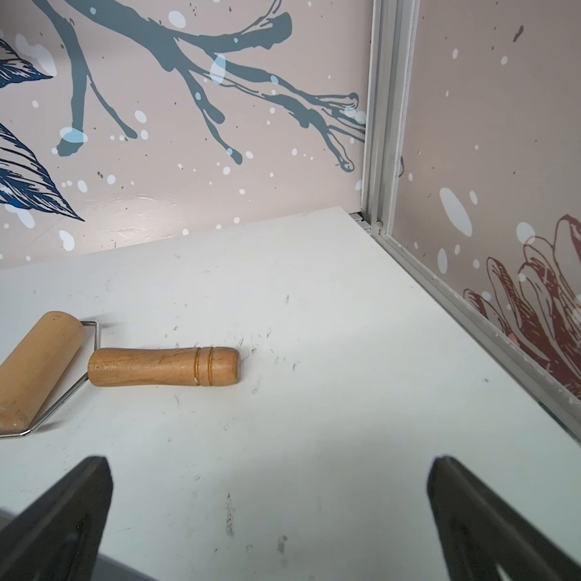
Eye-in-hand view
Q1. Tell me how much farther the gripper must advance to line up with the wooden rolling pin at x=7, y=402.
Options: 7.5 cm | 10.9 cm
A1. 10.9 cm

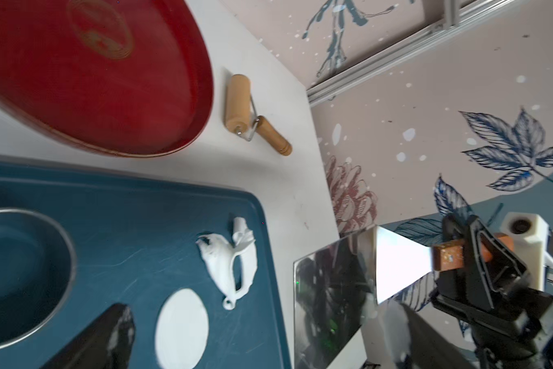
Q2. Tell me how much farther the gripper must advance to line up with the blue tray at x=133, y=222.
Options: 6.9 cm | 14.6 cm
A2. 14.6 cm

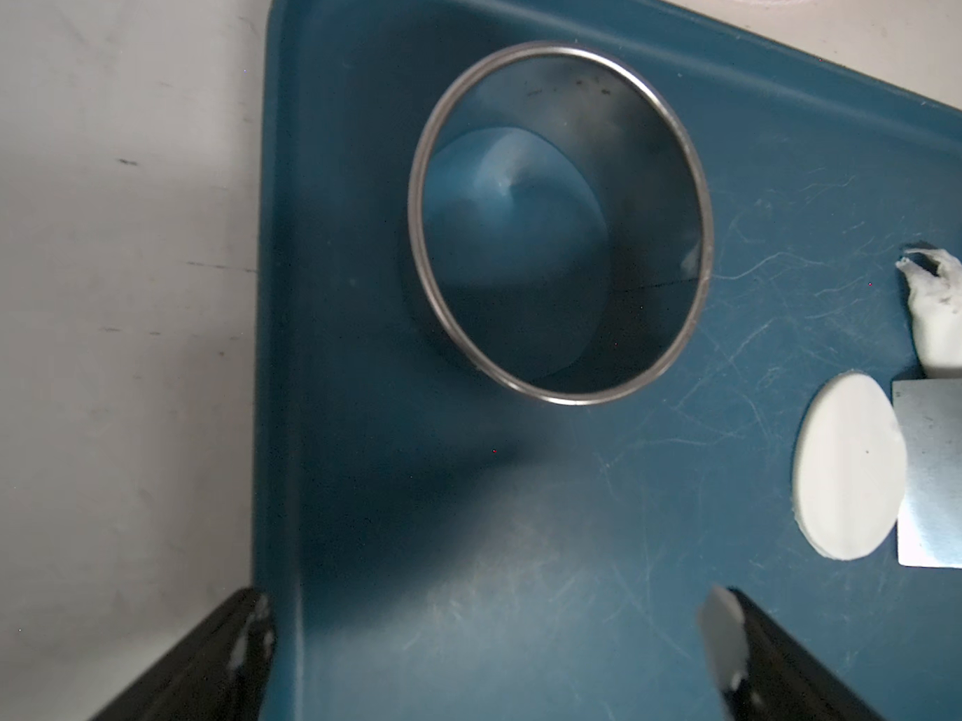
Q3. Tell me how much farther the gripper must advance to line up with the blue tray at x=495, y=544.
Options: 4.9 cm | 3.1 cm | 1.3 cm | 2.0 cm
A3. 3.1 cm

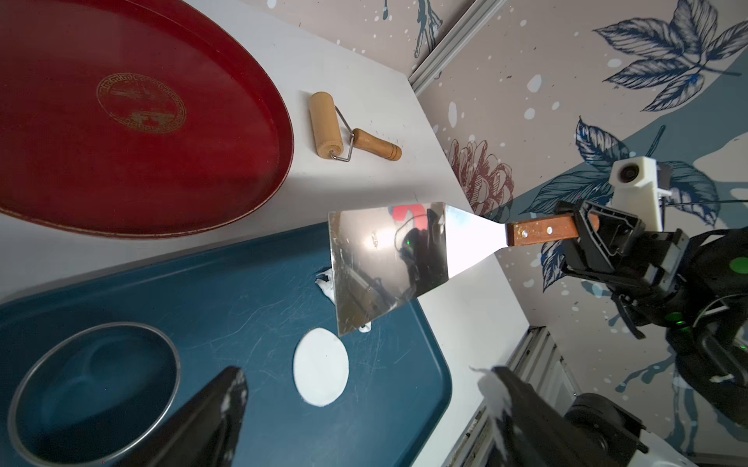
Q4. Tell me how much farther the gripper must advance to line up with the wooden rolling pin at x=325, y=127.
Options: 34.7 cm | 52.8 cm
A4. 34.7 cm

